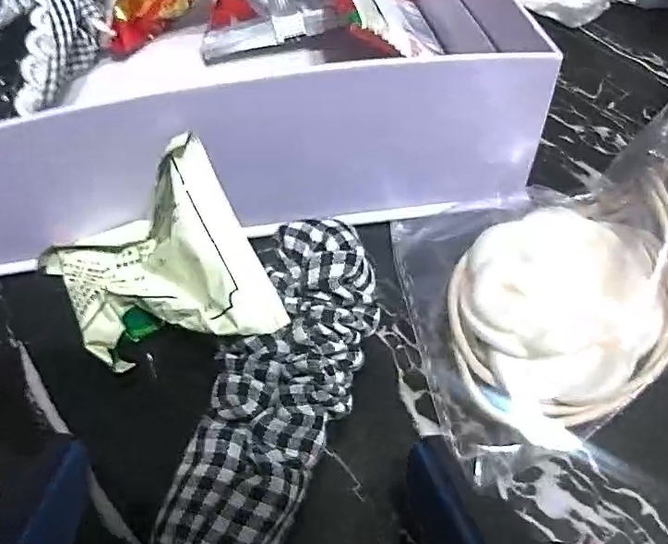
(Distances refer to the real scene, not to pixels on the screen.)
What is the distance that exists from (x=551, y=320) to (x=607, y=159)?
0.099 metres

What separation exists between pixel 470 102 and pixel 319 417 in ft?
0.299

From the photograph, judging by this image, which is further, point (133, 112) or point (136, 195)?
point (136, 195)

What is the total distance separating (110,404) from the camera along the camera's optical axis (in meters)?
0.142

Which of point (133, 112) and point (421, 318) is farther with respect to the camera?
point (421, 318)

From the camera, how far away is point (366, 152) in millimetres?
157

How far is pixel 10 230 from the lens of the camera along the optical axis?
154 millimetres

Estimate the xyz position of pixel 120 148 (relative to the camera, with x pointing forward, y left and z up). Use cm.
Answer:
(14.0, 5.5, 3.3)

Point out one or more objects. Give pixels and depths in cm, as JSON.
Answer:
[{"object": "checked scrunchie", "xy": [269, 399], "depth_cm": 12.2}, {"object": "crumpled green packet", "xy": [168, 260], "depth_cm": 13.8}]

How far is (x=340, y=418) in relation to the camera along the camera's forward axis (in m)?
0.142

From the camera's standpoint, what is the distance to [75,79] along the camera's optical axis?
21.6 centimetres

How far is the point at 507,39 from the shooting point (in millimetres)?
166

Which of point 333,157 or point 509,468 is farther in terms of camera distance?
point 333,157

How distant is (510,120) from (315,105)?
0.189 ft

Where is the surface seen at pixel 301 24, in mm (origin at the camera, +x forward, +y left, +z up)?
(223, 11, 104)

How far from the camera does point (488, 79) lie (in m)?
0.142

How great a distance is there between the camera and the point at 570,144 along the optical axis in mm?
204

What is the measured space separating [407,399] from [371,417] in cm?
1.1
